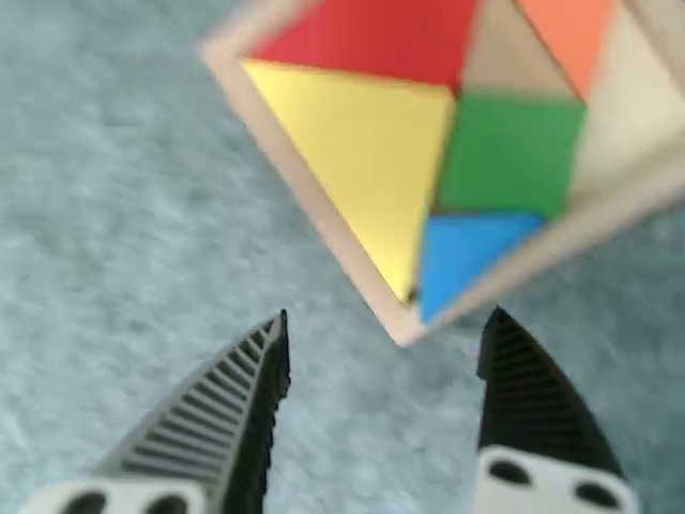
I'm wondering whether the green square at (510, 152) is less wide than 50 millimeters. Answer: yes
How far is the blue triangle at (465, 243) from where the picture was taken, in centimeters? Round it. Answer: 15 centimeters
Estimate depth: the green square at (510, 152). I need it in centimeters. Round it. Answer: 14 centimeters
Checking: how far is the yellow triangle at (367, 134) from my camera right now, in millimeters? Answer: 153 millimeters
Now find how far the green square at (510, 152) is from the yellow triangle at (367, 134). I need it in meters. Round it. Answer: 0.04 meters
